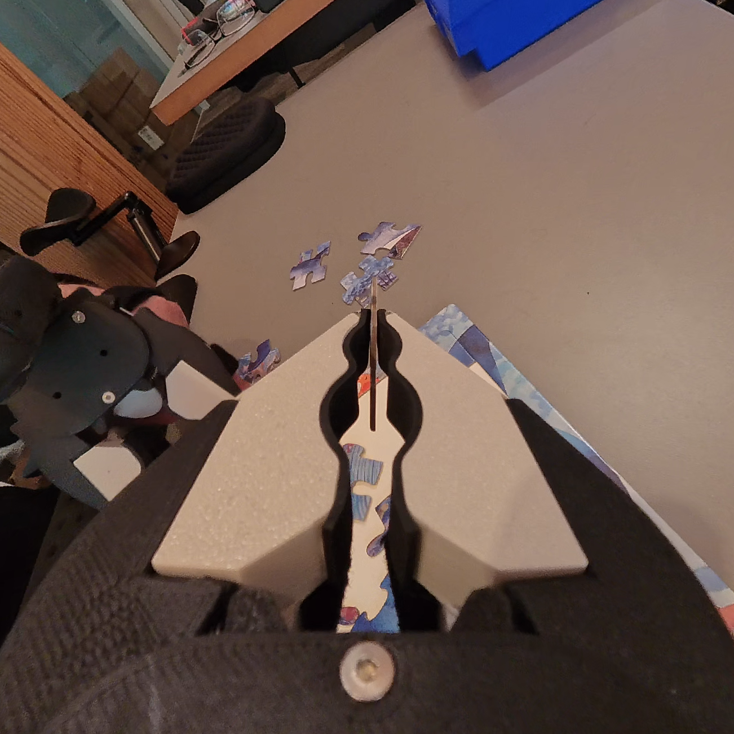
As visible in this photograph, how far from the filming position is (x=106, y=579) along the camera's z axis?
0.063 m

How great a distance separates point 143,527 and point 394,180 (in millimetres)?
393

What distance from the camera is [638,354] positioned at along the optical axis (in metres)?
0.217

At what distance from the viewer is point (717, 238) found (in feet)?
0.737

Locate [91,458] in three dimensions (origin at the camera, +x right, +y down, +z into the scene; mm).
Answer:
(-143, 47, 239)

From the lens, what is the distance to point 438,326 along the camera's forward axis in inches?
11.47

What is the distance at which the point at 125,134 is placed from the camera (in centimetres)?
334.2

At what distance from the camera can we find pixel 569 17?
387 mm

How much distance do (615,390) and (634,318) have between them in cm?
4.2

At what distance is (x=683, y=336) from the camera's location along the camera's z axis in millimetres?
210

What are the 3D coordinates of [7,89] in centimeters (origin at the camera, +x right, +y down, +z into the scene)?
(-50.1, -38.7, 63.3)

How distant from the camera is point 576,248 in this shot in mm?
266

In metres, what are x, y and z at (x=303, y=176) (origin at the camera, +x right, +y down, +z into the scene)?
(-0.071, -0.214, 0.508)

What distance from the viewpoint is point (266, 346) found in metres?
0.378
